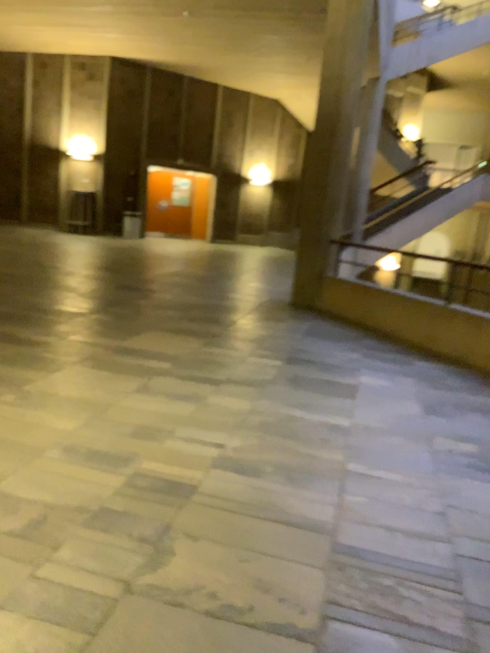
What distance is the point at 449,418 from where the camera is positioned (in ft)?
11.3

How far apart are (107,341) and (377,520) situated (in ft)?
9.17

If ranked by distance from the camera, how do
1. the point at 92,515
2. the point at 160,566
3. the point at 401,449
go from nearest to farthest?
the point at 160,566
the point at 92,515
the point at 401,449

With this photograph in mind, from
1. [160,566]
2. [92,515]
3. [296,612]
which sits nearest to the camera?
[296,612]

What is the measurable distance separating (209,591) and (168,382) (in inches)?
77.3

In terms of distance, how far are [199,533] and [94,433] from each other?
970mm

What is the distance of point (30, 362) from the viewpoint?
3758mm

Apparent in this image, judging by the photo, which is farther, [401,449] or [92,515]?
[401,449]

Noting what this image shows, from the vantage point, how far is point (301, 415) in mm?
3211

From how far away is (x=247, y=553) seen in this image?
190 cm

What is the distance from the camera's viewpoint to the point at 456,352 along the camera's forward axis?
4996 millimetres

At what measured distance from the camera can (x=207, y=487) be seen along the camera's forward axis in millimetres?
2320

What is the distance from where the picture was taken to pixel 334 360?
4469mm

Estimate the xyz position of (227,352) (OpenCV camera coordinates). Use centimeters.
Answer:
(-13, 26, 438)

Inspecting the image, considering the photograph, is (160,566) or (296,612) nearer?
(296,612)

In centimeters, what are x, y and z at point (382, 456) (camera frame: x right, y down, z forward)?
(70, 70, 278)

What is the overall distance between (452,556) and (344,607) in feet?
1.83

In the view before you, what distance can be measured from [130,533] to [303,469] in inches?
35.9

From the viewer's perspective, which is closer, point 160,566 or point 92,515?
point 160,566

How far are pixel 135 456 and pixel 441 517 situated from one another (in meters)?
1.36

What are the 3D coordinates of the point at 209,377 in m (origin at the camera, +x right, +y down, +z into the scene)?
(-0.24, 0.40, 3.74)

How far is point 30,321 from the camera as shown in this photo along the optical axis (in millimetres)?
4781

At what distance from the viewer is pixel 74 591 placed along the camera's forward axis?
1.65 meters
